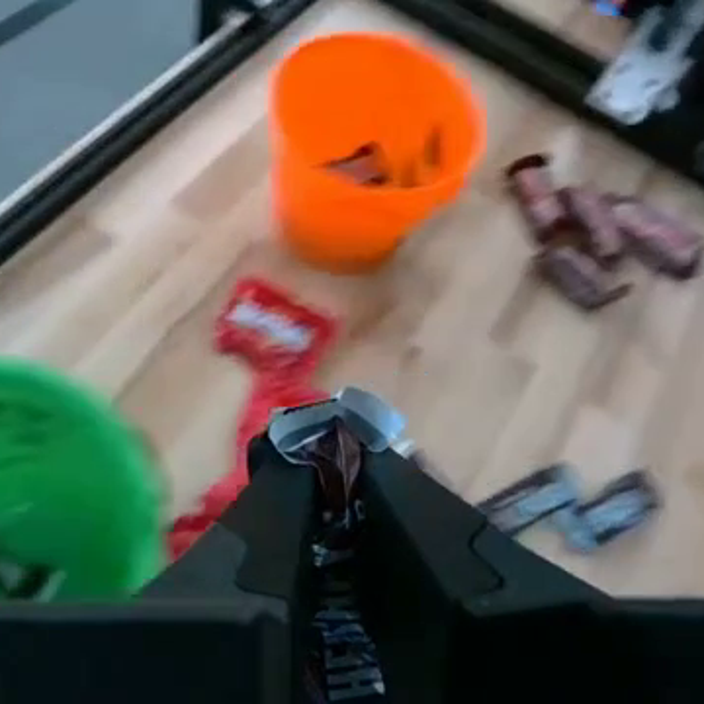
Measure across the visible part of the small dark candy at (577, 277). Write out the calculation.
Real size ~ 6.7 cm
Opposite edges: (540, 252), (612, 300)
Apparent size = sqrt((612 - 540)**2 + (300 - 252)**2) = 87 px
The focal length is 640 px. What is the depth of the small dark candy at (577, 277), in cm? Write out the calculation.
Distance from the camera = focal length * real size / apparent size = 640 * 6.7 / 87 = 49.3 cm
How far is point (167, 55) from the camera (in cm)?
178.3
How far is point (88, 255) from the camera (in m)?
0.472
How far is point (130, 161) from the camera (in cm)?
51.5
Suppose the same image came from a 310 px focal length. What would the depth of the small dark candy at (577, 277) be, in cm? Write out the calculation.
Distance from the camera = focal length * real size / apparent size = 310 * 6.7 / 87 = 23.9 cm
